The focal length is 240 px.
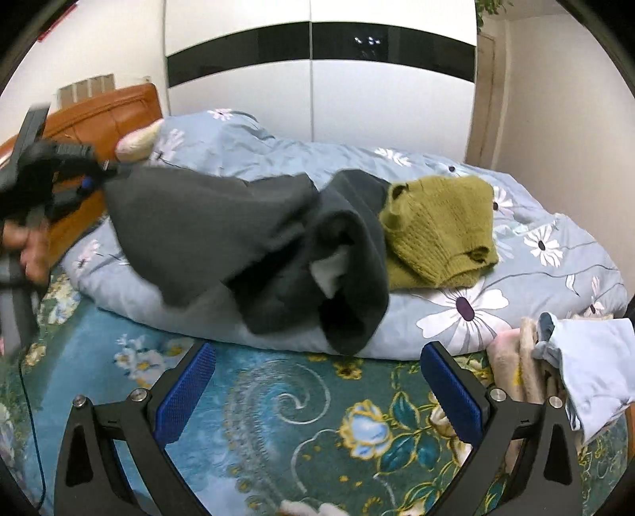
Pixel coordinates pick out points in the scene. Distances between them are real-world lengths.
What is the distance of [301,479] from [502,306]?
1.331 ft

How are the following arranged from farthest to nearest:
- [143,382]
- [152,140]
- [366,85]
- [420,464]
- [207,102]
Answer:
[207,102] > [366,85] > [152,140] > [143,382] > [420,464]

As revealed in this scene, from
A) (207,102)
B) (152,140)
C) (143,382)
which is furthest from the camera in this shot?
(207,102)

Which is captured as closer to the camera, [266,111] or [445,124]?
[445,124]

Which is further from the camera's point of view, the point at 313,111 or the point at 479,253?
the point at 313,111

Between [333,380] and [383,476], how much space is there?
0.528 ft

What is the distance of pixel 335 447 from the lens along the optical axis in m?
0.260

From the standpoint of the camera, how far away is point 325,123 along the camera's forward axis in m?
1.245

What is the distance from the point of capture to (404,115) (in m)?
1.118

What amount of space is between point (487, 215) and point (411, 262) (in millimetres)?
199

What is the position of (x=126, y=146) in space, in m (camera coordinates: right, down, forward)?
(-0.876, -0.592, 0.752)

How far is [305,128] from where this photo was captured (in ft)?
4.204

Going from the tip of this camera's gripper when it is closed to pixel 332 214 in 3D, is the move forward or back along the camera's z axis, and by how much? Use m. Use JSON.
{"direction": "forward", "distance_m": 0.097}

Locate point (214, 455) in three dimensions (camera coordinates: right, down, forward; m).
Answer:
(-0.140, 0.243, 0.243)

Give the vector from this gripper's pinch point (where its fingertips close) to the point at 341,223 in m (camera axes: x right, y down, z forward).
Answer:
(0.021, -0.086, 0.100)

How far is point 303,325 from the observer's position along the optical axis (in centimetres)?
35.2

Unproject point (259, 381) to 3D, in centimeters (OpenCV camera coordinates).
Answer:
(-8.6, 15.6, 33.4)

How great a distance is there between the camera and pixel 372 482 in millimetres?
219

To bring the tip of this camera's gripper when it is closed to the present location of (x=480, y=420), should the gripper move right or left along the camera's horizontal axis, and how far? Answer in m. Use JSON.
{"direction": "right", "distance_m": 0.053}

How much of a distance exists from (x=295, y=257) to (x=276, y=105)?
4.470 ft

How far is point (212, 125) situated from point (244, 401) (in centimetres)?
93.2

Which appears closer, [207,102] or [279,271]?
[279,271]

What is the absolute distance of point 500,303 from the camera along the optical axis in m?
0.338

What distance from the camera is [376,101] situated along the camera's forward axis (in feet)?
3.607

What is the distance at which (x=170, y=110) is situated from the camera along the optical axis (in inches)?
47.90

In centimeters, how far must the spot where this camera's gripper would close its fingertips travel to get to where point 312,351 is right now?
23.6

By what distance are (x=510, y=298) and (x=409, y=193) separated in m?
0.265
